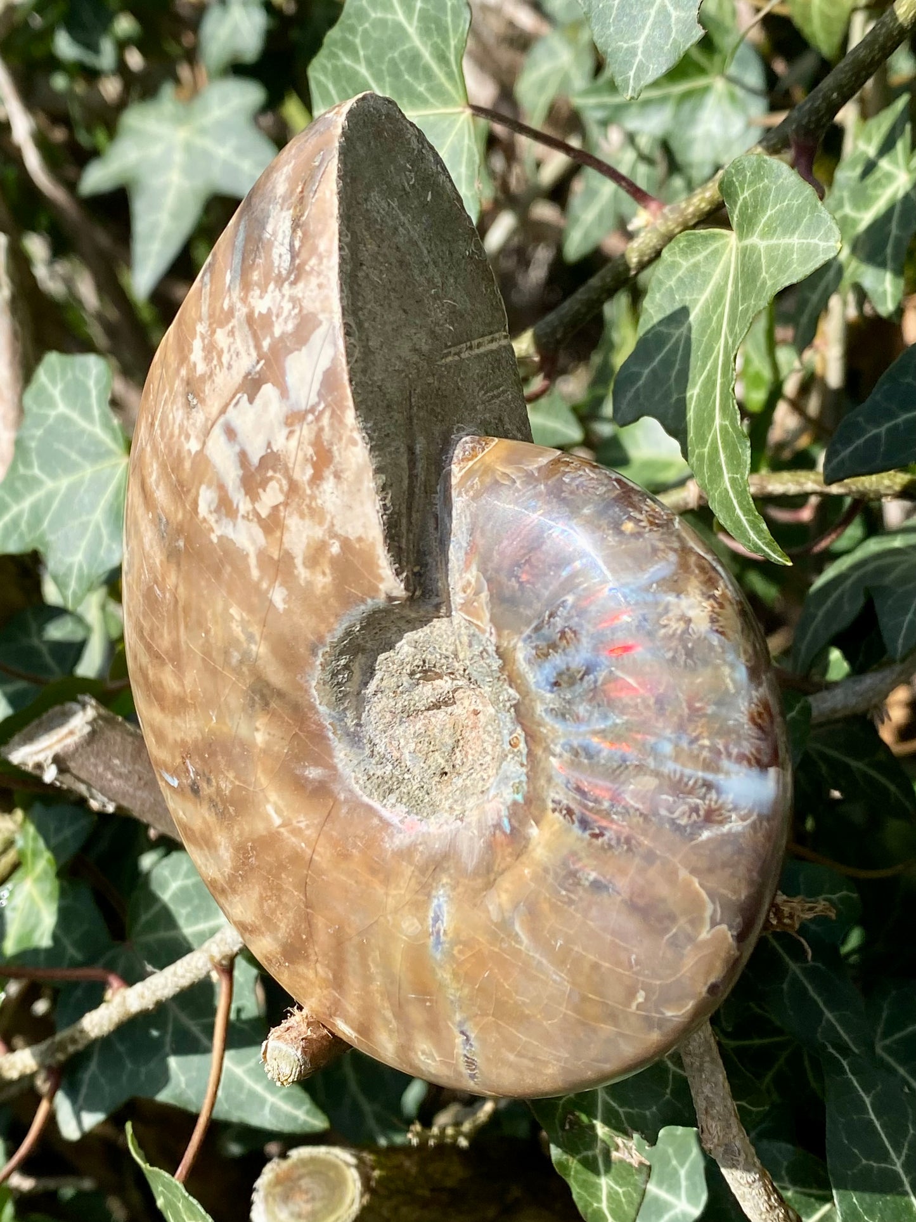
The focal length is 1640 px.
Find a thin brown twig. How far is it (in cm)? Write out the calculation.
Position in the image: (214, 1071)
Opposite edges: (182, 1183), (231, 963)
Size in the image = sqrt((231 - 182)^2 + (1183 - 963)^2) = 225 px
Actual size ≈ 3.4 cm
Depth = focal length * actual size / size in the image = 1640 * 3.4 / 225 = 24.8 cm
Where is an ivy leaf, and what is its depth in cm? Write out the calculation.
Position in the image: (717, 325)
Opposite edges: (717, 516), (761, 156)
Size in the image = sqrt((761 - 717)^2 + (516 - 156)^2) = 363 px
Actual size ≈ 5.1 cm
Depth = focal length * actual size / size in the image = 1640 * 5.1 / 363 = 23.0 cm
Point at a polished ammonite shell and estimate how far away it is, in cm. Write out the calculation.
Position in the image: (432, 652)
Opposite edges: (255, 189), (599, 1077)
Size in the image = sqrt((599 - 255)^2 + (1077 - 189)^2) = 952 px
Actual size ≈ 11.2 cm
Depth = focal length * actual size / size in the image = 1640 * 11.2 / 952 = 19.3 cm
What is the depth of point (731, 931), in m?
0.19
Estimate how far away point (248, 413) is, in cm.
19.2
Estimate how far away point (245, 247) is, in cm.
19.6
